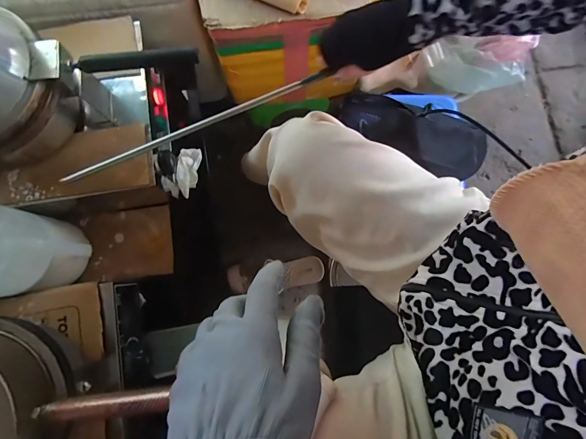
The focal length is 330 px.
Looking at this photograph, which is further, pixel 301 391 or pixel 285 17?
pixel 285 17

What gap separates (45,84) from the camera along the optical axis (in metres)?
0.40

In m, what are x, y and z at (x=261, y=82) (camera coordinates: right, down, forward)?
(-0.063, -0.279, 0.665)

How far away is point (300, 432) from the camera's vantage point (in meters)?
0.16

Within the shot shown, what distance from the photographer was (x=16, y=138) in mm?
402

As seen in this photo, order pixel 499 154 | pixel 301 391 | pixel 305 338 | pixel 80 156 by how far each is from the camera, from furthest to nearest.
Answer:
pixel 499 154
pixel 80 156
pixel 305 338
pixel 301 391

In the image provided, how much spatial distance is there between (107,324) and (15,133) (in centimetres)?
27.9

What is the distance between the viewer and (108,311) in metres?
0.49

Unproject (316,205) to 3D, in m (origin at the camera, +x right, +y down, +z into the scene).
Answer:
(0.030, -0.018, 0.412)

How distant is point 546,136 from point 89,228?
1135 mm

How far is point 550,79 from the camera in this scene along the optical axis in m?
0.94

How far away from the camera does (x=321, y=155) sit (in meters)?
0.40

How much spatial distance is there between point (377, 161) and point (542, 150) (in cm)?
75.7

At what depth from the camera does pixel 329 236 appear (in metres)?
0.46

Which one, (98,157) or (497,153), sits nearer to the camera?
(98,157)

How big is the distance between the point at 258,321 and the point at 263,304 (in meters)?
0.01

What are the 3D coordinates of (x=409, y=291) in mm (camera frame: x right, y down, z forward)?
(102, 64, 289)

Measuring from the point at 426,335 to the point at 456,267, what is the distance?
0.202ft

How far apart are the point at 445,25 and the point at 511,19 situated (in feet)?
0.22

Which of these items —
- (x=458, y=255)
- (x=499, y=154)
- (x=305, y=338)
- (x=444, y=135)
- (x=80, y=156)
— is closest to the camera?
(x=305, y=338)

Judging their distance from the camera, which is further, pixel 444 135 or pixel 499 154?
pixel 499 154

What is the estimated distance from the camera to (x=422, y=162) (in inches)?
21.77

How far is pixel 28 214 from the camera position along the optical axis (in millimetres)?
478
